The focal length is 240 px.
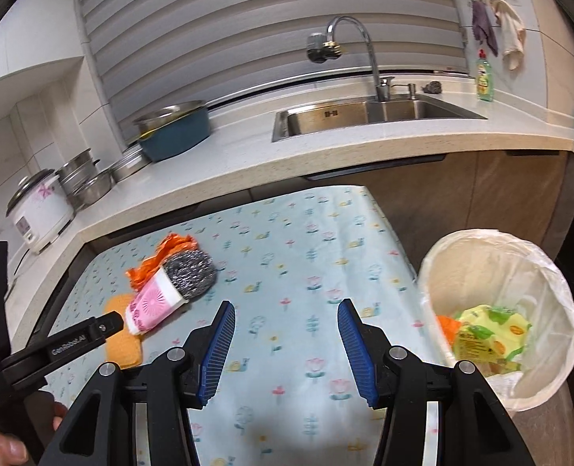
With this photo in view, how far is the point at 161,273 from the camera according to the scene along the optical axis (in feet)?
0.907

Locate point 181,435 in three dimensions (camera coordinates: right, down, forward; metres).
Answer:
(-0.026, 0.050, 0.041)

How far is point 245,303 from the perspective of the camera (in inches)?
10.40

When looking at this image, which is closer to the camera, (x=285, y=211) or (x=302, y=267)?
(x=302, y=267)

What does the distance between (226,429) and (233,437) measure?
0.034ft

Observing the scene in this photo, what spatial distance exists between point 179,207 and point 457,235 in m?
0.484

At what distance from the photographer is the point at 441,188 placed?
1.491ft

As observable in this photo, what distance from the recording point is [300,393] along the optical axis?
16.9 centimetres

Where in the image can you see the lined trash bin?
[498,313]

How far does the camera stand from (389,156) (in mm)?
400

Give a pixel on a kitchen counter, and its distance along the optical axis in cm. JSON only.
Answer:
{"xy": [245, 155], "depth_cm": 47.8}

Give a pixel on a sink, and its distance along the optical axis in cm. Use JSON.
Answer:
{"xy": [364, 115], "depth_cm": 79.5}

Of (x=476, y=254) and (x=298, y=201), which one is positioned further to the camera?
(x=298, y=201)

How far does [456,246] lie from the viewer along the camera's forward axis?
0.895 feet

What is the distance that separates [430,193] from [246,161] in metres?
0.390

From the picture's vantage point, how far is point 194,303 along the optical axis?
282 millimetres

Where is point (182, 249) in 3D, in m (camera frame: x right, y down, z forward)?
(-0.150, 0.022, 0.329)

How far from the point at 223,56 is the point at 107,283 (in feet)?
2.899

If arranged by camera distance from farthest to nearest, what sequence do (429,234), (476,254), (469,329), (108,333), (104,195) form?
(104,195) > (429,234) > (476,254) > (469,329) > (108,333)

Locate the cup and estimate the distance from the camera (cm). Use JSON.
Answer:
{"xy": [152, 305], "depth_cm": 25.2}

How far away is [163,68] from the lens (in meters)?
0.751
